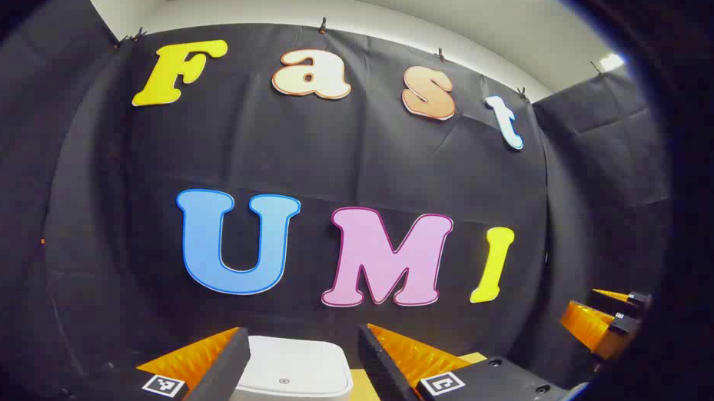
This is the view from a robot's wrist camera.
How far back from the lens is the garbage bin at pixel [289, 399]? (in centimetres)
Maybe 23.2 centimetres.
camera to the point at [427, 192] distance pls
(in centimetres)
Close to 69.4 centimetres.
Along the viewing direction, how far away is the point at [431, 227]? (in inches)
Roughly 26.9 inches from the viewpoint.
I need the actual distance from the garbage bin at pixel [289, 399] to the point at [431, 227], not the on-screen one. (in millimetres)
590 millimetres or so.
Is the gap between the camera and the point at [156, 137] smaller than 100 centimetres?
yes
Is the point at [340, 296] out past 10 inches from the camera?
yes
